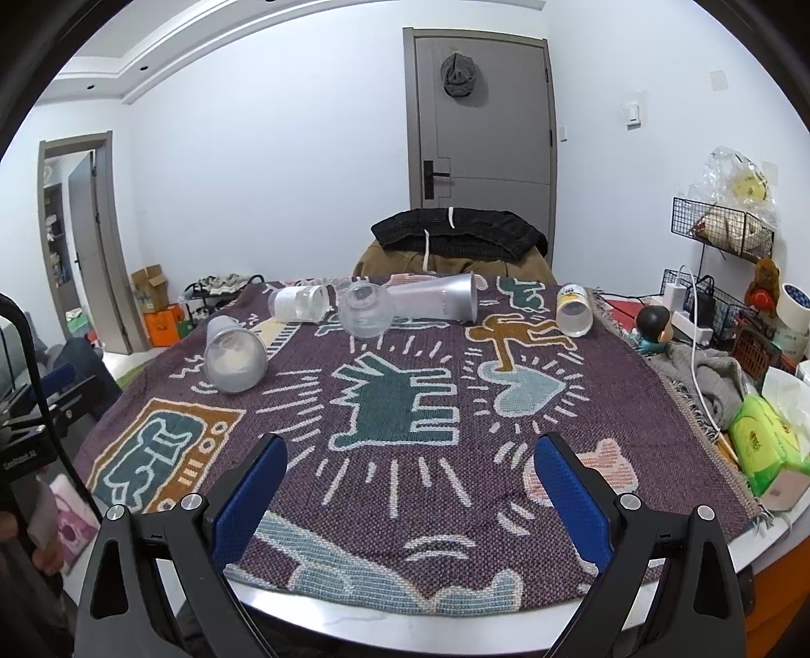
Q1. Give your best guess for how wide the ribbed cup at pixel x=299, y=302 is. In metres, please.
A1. about 0.064 m

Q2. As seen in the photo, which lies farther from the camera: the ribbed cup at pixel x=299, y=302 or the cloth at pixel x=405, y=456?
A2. the ribbed cup

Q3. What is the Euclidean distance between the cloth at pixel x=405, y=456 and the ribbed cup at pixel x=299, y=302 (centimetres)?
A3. about 35.6 cm

